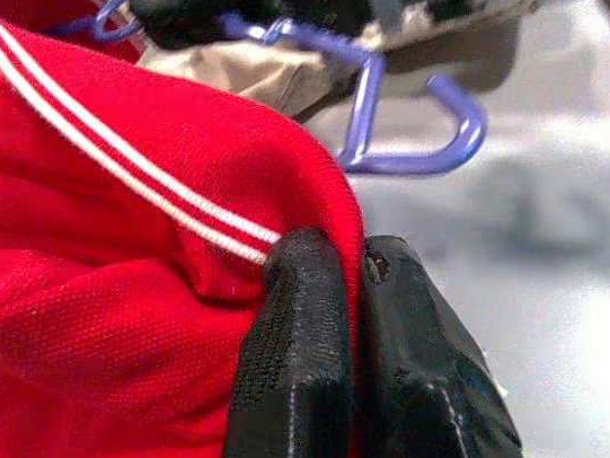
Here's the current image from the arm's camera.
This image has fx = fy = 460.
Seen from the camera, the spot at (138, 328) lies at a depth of 0.090 metres.
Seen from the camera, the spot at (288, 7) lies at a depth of 0.170 metres.
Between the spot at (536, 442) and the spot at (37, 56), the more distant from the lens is the spot at (536, 442).
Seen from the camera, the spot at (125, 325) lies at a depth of 0.090 metres.
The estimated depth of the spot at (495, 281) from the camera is 0.219 metres.
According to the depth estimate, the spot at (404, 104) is 0.305 metres from the camera.
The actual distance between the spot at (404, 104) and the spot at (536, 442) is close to 0.211 metres.
